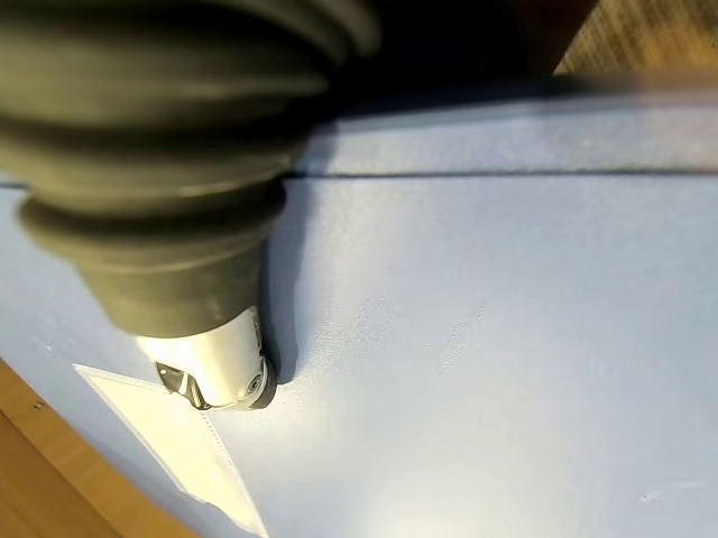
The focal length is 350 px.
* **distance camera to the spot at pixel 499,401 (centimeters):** 9.0
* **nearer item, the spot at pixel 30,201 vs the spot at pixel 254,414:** spot at pixel 30,201
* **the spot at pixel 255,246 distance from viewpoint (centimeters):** 7.5
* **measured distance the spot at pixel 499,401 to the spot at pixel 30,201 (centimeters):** 11.1
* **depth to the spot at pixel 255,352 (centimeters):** 11.0
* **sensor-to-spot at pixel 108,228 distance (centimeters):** 6.3
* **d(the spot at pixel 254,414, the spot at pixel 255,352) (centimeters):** 7.1
